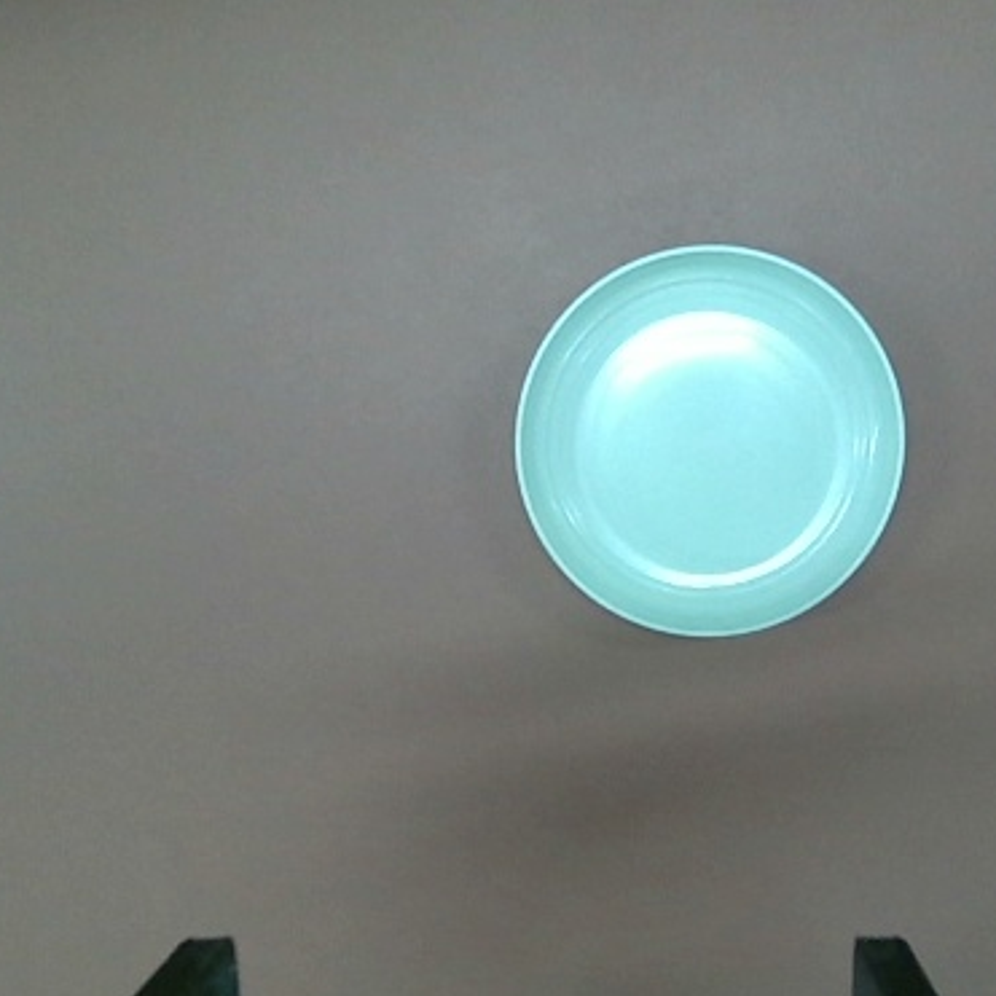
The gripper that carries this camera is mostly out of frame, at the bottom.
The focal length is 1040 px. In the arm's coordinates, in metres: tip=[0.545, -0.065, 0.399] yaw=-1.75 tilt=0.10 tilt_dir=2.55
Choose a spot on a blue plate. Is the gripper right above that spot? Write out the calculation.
Blue plate: at (710, 420)
Spot straight below the gripper: (626, 550)
Gap right in the picture: about 0.045 m
Gap up in the picture: about 0.067 m
Picture right, in the arm's axes = (cos(yaw), sin(yaw)) = (cos(-1.75), sin(-1.75)) = (-0.178, -0.984)
Picture up, in the arm's axes = (-sin(yaw), cos(yaw)) = (0.984, -0.178)
Move = gap right * picture right + gap up * picture up = 0.045 * (-0.178, -0.984) + 0.067 * (0.984, -0.178) = (0.058, -0.056) m
Goal = tip + move = (0.545, -0.065) + (0.058, -0.056) = (0.603, -0.121) m
Length of the move = sqrt(0.058^2 + (-0.056)^2) = 0.081 m
Lined up (within 0.02 m)? 0.081 >= 0.02, so no
